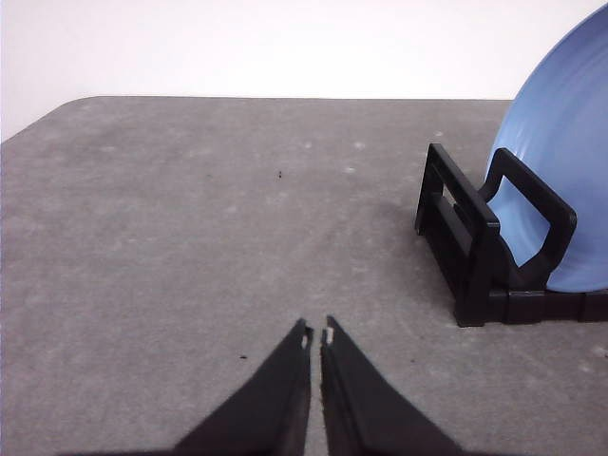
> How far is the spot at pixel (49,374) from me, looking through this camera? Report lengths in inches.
9.8 in
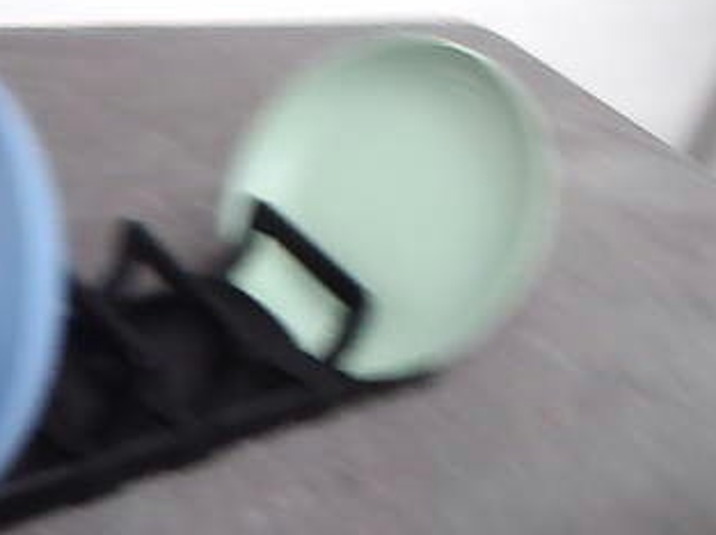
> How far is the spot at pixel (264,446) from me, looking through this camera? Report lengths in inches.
21.5 in
